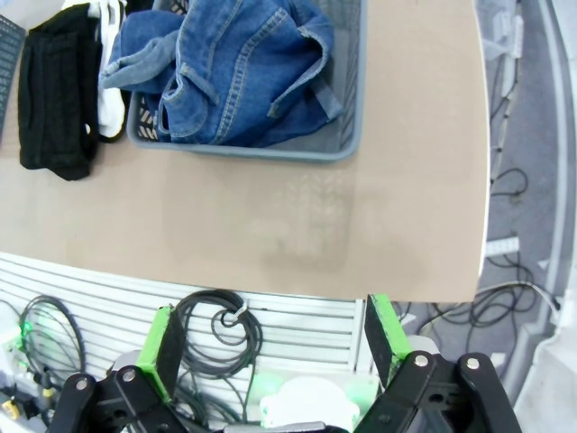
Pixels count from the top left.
**Distance of pixel (x=22, y=113) relative to the denim near (x=240, y=67)?**
~36.7 cm

**Distance of pixel (x=68, y=217) relative to pixel (x=342, y=172)?**
~42.5 cm

**Distance of pixel (x=152, y=228) relative to pixel (x=469, y=289)?**
~43.8 cm

**Distance of pixel (x=363, y=384) relative to pixel (x=152, y=89)?**
~57.5 cm

**the depth at the denim near (x=240, y=67)?**
~30.3 cm

**Is pixel (x=152, y=89) or pixel (x=22, y=113) the nearer one?**
Pixel (x=152, y=89)

